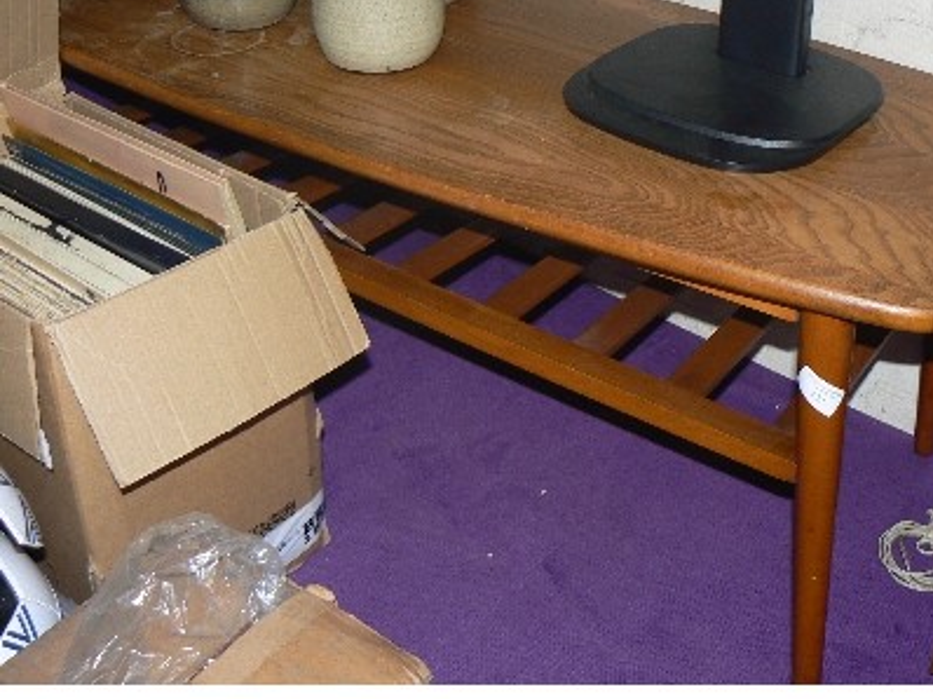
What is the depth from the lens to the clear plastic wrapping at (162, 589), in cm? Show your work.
Opposite edges: (70, 684), (247, 532)
Physical size parallel to the image plane ≈ 20.0 cm
Size in the image = √((247 - 70)² + (684 - 532)²) = 233 px
Focal length ≈ 1230 px
Depth = focal length × physical size / size in the image = 1230 × 20.0 / 233 = 105.6 cm
